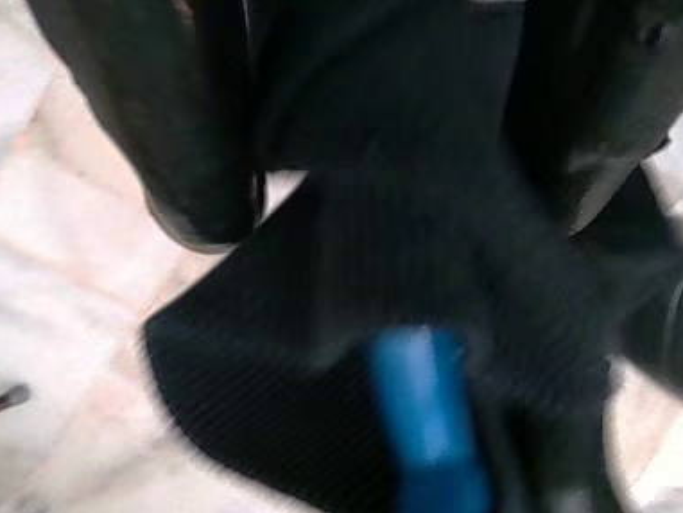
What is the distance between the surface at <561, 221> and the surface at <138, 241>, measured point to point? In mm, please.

The distance separating the surface at <561, 221> and the surface at <138, 241> is roughly 875 mm.

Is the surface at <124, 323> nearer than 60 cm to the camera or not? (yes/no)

no

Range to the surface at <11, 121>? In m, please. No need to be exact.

The range from the camera to the surface at <11, 121> is 0.86 m.

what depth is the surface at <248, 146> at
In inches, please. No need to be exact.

In camera coordinates, the surface at <248, 146> has a depth of 3 in.

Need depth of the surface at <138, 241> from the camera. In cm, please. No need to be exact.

The distance from the camera to the surface at <138, 241> is 92 cm.

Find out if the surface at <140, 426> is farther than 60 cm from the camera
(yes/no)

yes

